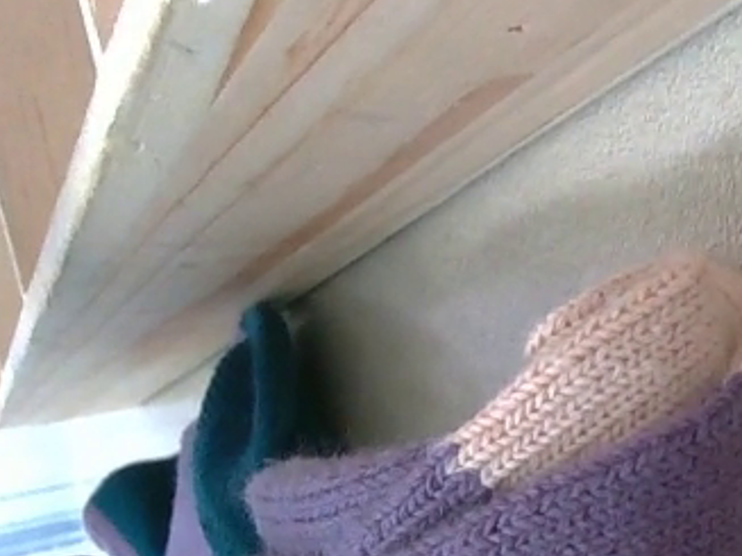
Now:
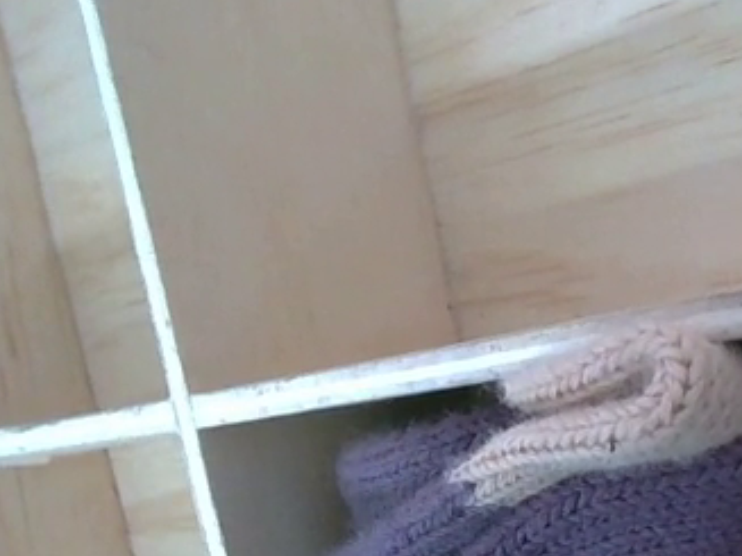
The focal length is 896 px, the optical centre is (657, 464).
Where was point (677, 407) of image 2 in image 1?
moved
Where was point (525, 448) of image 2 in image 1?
moved
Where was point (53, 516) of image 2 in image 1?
out of view
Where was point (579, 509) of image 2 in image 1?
moved
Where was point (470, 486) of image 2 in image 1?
moved
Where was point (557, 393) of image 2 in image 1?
moved
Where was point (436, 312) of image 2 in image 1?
out of view
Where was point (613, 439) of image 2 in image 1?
moved
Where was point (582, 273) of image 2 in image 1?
out of view
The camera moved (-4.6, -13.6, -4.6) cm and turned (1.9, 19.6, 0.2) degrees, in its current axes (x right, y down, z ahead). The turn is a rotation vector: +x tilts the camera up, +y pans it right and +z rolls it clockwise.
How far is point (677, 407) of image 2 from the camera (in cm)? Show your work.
In image 1: it moved, so can't triangulate
Depth by eye: about 7.2 cm
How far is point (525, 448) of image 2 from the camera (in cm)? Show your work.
In image 1: it moved, so can't triangulate
Depth by eye: about 7.8 cm
